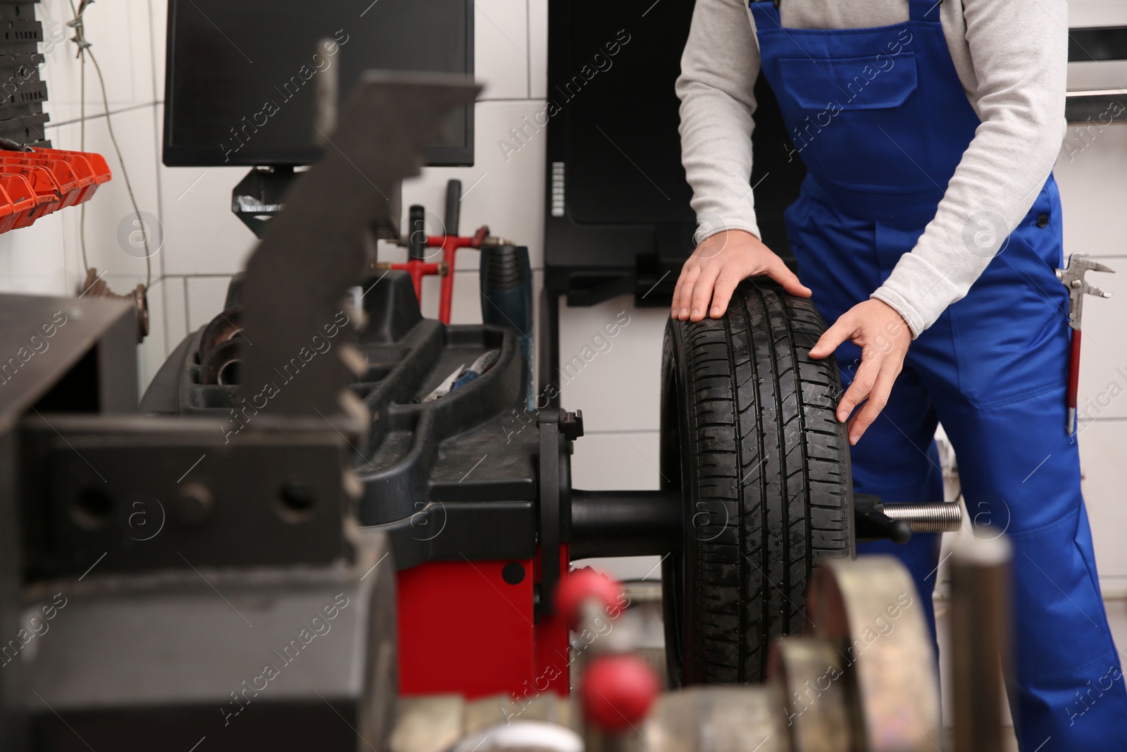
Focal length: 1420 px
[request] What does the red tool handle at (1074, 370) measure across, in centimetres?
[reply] Close to 1.7 centimetres.
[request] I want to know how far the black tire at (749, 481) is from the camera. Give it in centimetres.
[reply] Approximately 198.3 centimetres.
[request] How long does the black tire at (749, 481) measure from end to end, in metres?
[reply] I'd say 0.565 metres.
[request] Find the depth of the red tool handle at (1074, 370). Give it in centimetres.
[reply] The depth is 242.3 centimetres.
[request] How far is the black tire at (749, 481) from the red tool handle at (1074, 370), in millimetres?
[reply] It's about 772 millimetres.
